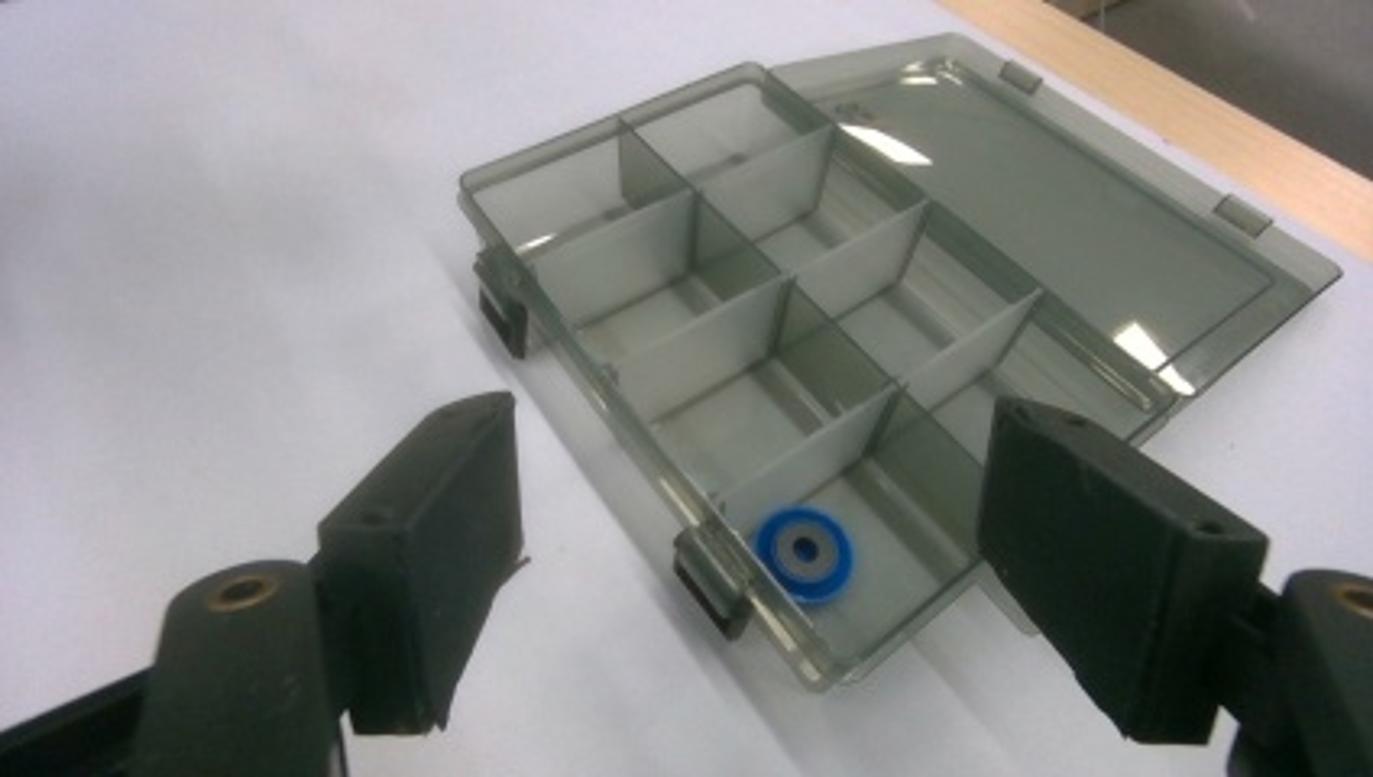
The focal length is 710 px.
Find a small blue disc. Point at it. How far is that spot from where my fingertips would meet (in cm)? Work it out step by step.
Where the fingertips would meet: pixel (740, 429), depth ≈ 11.2 cm
Small blue disc: pixel (804, 548), depth ≈ 20.8 cm
Forward = object depth - fingertip depth = 20.8 - 11.2 = 9.6 cm
Right of the fingertips ≈ 2.7 cm
Down from the fingertips ≈ 4.1 cm
Total distance = sqrt(forward^2 + right^2 + down^2) = sqrt(9.6^2 + 2.7^2 + 4.1^2) = 10.8 cm
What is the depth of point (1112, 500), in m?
0.07
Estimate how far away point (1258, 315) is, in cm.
26.0
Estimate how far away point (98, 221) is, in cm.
27.9
